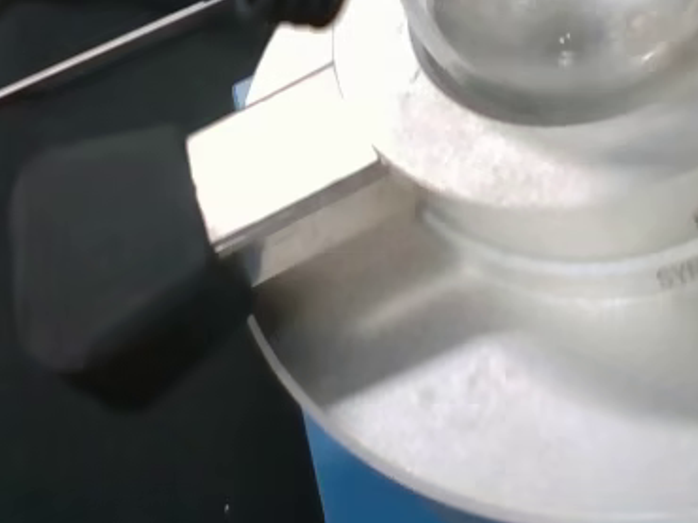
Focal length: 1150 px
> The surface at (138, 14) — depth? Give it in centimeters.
about 38.4 cm
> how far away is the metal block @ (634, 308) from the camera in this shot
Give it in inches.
about 6.3 in
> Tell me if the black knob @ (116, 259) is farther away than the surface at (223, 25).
nope
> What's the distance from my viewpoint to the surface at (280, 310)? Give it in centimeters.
about 18.4 cm
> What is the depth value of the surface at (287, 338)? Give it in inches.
about 7.1 in
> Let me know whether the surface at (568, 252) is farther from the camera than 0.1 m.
yep
